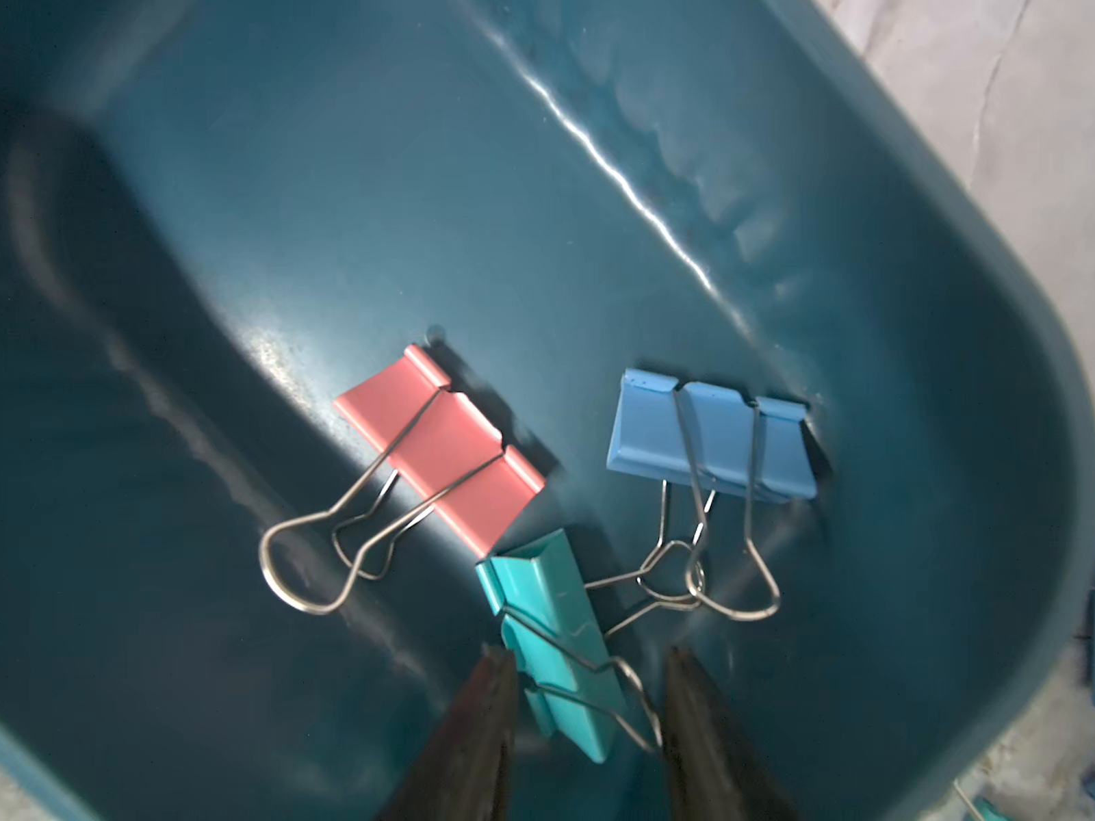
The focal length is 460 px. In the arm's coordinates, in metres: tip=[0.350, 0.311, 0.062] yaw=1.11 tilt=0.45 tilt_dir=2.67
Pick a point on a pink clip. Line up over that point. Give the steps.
Pink clip: at (440, 447)
Where the gripper would land: (592, 603)
Gap right in the picture ≈ -0.039 m
Gap up in the picture ≈ 0.041 m
Picture right, in the arm's axes = (cos(yaw), sin(yaw)) = (cos(1.11), sin(1.11)) = (0.445, 0.896)
Picture up, in the arm's axes = (-sin(yaw), cos(yaw)) = (-0.896, 0.445)
Move = gap right × picture right + gap up × picture up = -0.039 × (0.445, 0.896) + 0.041 × (-0.896, 0.445) = (-0.054, -0.017) m
Target = tip + move = (0.350, 0.311) + (-0.054, -0.017) = (0.296, 0.294) m
Distance to move = √((-0.054)² + (-0.017)²) = 0.057 m
Lined up to begin with (within 0.02 m)? 0.057 ≥ 0.02, so no
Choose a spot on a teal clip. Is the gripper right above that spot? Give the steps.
Teal clip: at (547, 639)
Where the gripper would land: (592, 603)
Gap right in the picture ≈ -0.011 m
Gap up in the picture ≈ -0.007 m
Picture right, in the arm's axes = (cos(yaw), sin(yaw)) = (cos(1.11), sin(1.11)) = (0.445, 0.896)
Picture up, in the arm's axes = (-sin(yaw), cos(yaw)) = (-0.896, 0.445)
Move = gap right × picture right + gap up × picture up = -0.011 × (0.445, 0.896) + (-0.007) × (-0.896, 0.445) = (0.001, -0.013) m
Target = tip + move = (0.350, 0.311) + (0.001, -0.013) = (0.351, 0.298) m
Distance to move = √(0.001² + (-0.013)²) = 0.013 m
Lined up (within 0.02 m)? 0.013 < 0.02, so yes
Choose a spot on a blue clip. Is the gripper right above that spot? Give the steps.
Blue clip: at (710, 440)
Where the gripper would land: (592, 603)
Gap right in the picture ≈ 0.030 m
Gap up in the picture ≈ 0.043 m
Picture right, in the arm's axes = (cos(yaw), sin(yaw)) = (cos(1.11), sin(1.11)) = (0.445, 0.896)
Picture up, in the arm's axes = (-sin(yaw), cos(yaw)) = (-0.896, 0.445)
Move = gap right × picture right + gap up × picture up = 0.030 × (0.445, 0.896) + 0.043 × (-0.896, 0.445) = (-0.025, 0.046) m
Target = tip + move = (0.350, 0.311) + (-0.025, 0.046) = (0.325, 0.357) m
Distance to move = √((-0.025)² + 0.046²) = 0.052 m
Lined up (within 0.02 m)? 0.052 ≥ 0.02, so no
